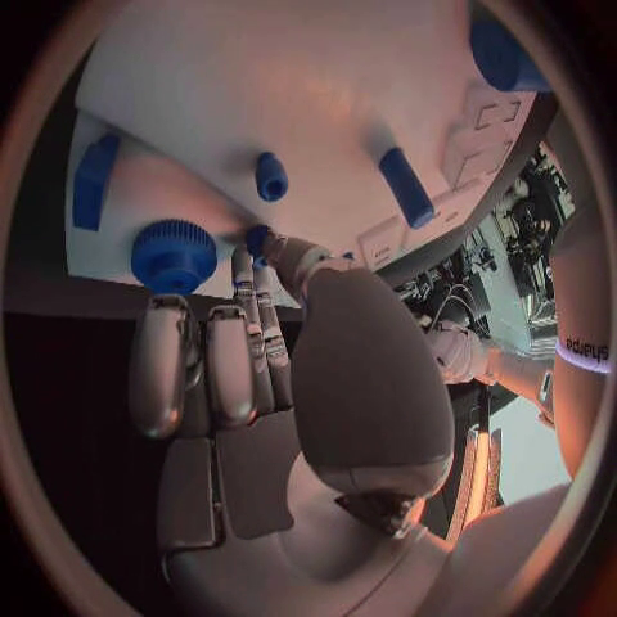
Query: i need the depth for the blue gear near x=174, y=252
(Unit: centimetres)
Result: About 8.8 centimetres
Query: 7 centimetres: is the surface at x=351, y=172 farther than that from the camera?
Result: Yes
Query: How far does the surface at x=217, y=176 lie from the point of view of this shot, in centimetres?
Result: About 6.9 centimetres
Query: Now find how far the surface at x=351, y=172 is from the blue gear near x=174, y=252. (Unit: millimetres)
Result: About 117 millimetres
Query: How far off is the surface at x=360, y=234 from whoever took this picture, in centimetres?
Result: About 18.1 centimetres
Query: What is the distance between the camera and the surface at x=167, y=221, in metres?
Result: About 0.078 metres
